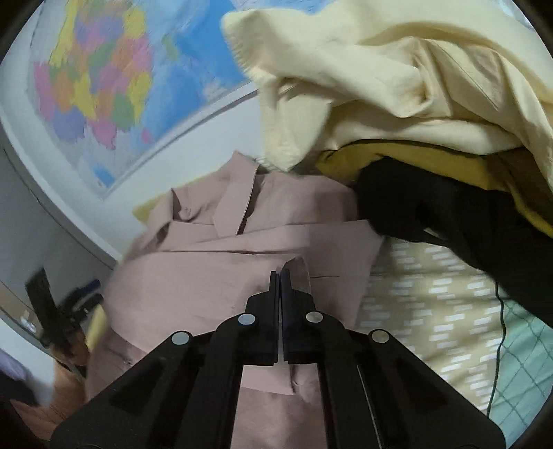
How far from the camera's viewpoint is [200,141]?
33.0 centimetres

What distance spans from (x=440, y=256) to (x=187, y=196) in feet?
1.317

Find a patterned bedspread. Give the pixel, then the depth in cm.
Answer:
(432,311), 14.0 cm

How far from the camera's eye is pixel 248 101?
0.258 meters

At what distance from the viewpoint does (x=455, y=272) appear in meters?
0.146

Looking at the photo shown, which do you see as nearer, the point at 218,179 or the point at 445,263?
the point at 445,263

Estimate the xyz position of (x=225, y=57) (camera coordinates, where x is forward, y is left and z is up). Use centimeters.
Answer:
(20.8, 6.7, 21.9)

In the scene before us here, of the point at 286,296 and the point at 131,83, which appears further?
the point at 131,83

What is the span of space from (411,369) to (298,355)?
0.040 m

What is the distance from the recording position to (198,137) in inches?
12.74

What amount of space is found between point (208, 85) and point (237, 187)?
160mm

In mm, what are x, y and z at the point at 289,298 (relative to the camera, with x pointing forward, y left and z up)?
(93, -6, -33)

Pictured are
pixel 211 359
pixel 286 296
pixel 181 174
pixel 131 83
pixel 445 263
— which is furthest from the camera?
pixel 181 174

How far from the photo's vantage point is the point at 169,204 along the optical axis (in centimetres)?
34.8

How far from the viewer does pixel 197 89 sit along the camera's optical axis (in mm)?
251

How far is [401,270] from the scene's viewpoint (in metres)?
0.179

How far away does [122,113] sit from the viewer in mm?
292
